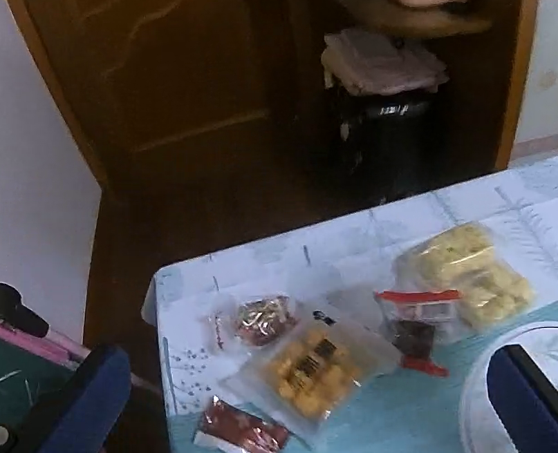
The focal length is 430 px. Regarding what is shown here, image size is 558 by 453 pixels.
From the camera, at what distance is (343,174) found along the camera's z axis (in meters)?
1.47

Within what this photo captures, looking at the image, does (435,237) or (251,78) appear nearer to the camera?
(435,237)

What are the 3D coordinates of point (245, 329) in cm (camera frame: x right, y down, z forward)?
(-3.4, 10.3, 41.6)

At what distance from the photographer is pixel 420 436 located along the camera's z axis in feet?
1.10

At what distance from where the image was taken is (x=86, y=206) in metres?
1.45

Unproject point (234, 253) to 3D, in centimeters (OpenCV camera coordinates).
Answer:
(-5.5, 3.3, 51.7)

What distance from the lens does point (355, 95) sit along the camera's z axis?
3.870 ft

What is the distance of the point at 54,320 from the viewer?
1.05 metres

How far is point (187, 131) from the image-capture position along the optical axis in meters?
1.54

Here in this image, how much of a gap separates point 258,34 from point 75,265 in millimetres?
962

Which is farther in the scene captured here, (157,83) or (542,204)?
(157,83)

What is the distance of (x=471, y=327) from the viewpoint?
15.56 inches

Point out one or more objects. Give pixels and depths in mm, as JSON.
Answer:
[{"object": "orange-yellow cracker bag", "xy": [317, 369], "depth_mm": 358}, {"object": "pale yellow biscuit bag", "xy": [466, 277], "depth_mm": 404}, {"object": "small red-striped zip bag", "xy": [417, 325], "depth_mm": 393}, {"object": "small dark red packet", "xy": [243, 434], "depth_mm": 357}]

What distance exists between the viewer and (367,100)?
114.7 centimetres

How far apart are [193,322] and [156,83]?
1137mm

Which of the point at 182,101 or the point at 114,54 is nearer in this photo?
the point at 114,54

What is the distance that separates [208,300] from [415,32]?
69.0 centimetres

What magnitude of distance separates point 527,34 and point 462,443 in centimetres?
81.3
